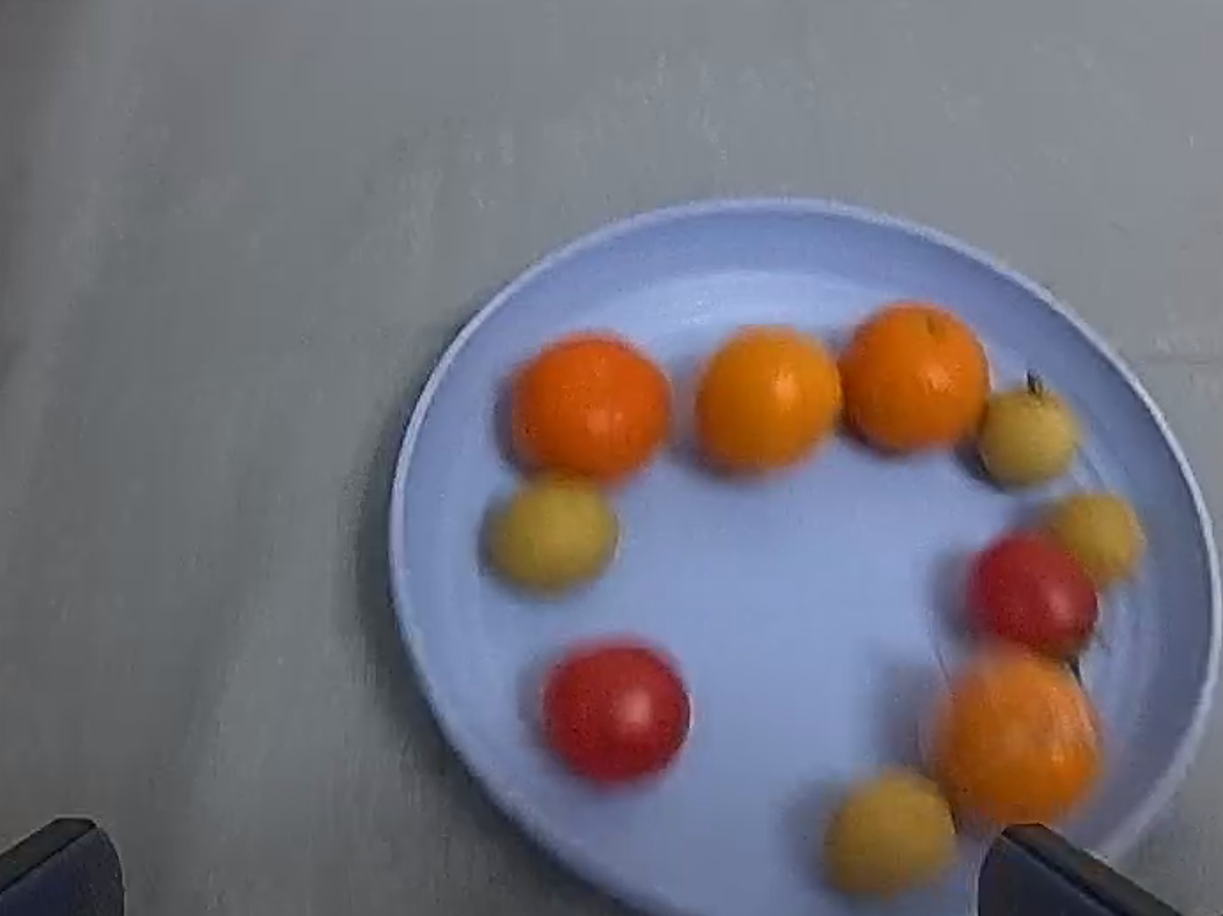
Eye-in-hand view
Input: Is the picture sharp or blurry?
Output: The picture is rather blurry, as if the camera was moving.
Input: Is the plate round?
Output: Yes, the plate is round.
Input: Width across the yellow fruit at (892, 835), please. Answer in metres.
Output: ~0.029 m
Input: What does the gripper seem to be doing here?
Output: It seems to be picking up or placing small round fruits on a plate.
